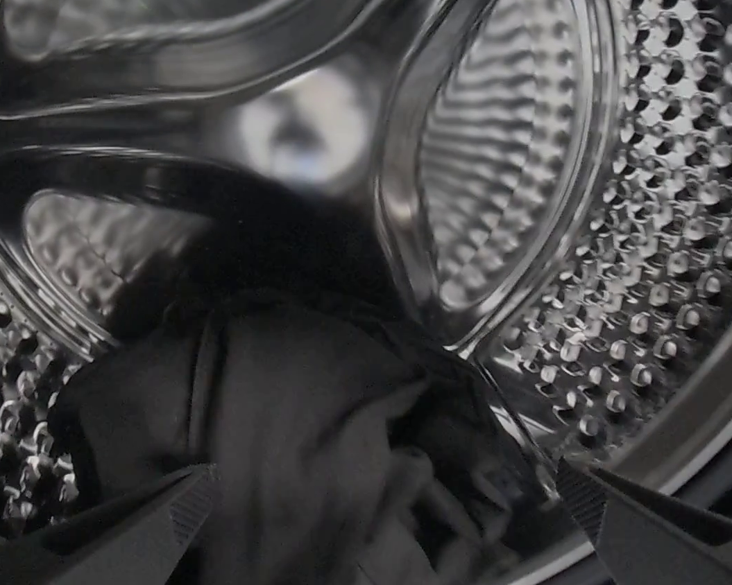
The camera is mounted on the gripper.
(1) Say the depth of the point at (341, 144). Tell me briefly.
Solution: The depth is 19.2cm.
(2) Could you estimate how far the point at (445, 287) is from the camera? Tell me briefly.
Solution: It's 29.6cm away.
(3) From the camera, how far is the point at (284, 8)? Tell me briefly.
Solution: Estimated at 14.8cm.
(4) Which of these is closer to the viewer: the point at (207, 163) or the point at (228, 23)? Tell me briefly.
Solution: Closer: the point at (228, 23)
(5) Next, the distance between the point at (396, 91) and the point at (216, 19). Tell me briefly.
Solution: About 10.4cm.
